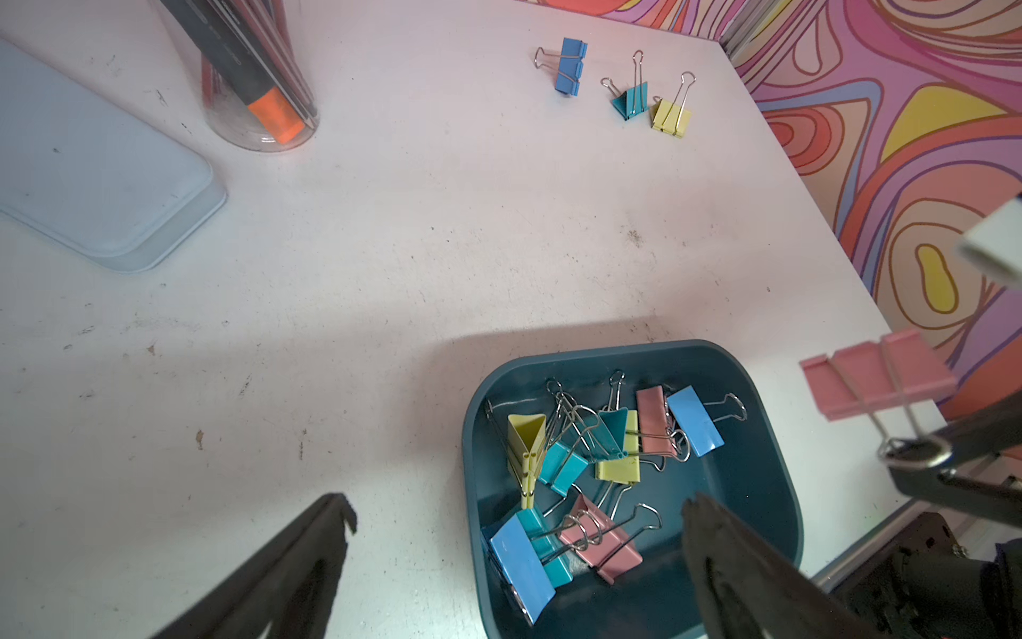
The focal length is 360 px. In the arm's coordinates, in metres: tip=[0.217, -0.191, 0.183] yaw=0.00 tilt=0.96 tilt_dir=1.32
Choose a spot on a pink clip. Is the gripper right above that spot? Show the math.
Pink clip: pixel (879, 374)
Going straight down, the gripper lands at: (429, 506)
Gap right in the picture ≈ 0.203 m
Gap up in the picture ≈ 0.057 m
Picture right, in the arm's axes = (cos(yaw), sin(yaw)) = (cos(0.00), sin(0.00)) = (1.000, 0.000)
Picture up, in the arm's axes = (-sin(yaw), cos(yaw)) = (0.000, 1.000)
Move = gap right · picture right + gap up · picture up = 0.203 · (1.000, 0.000) + 0.057 · (0.000, 1.000) = (0.203, 0.057) m
New position = tip + move = (0.217, -0.191) + (0.203, 0.057) = (0.420, -0.134) m
Length of the move = √(0.203² + 0.057²) = 0.211 m
Lined up (within 0.02 m)? 0.211 ≥ 0.02, so no
